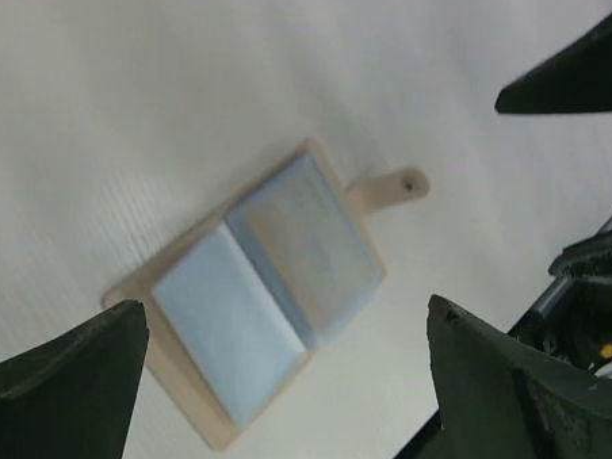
camera range to the card holder @ (267, 278) (cm) ... 29.1
camera depth of the spot at pixel (46, 30) (cm) ... 23.8
the spot at pixel (44, 325) camera range (cm) ... 22.8
camera range to the spot at pixel (165, 167) (cm) ... 26.9
z offset the spot at pixel (459, 115) from the spot at pixel (394, 333) (cm) ... 5.9
the spot at pixel (77, 25) camera range (cm) ... 24.7
